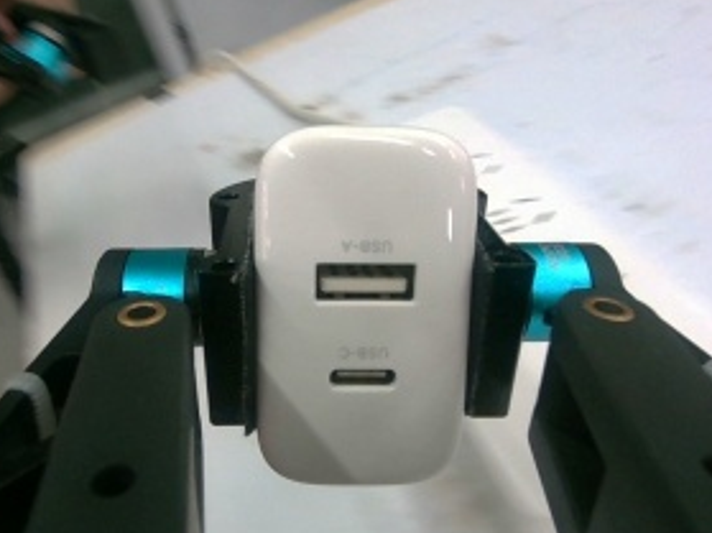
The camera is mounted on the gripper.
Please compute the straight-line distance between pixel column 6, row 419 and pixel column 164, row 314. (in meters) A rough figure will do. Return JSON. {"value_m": 0.02}
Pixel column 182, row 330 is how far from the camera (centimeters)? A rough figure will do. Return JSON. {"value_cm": 7}
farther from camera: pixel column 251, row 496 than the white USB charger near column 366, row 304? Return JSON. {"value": true}
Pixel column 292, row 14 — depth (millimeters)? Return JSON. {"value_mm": 2109}
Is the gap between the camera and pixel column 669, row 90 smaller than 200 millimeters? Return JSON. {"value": false}
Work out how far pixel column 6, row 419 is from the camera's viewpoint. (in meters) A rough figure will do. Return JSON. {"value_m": 0.06}
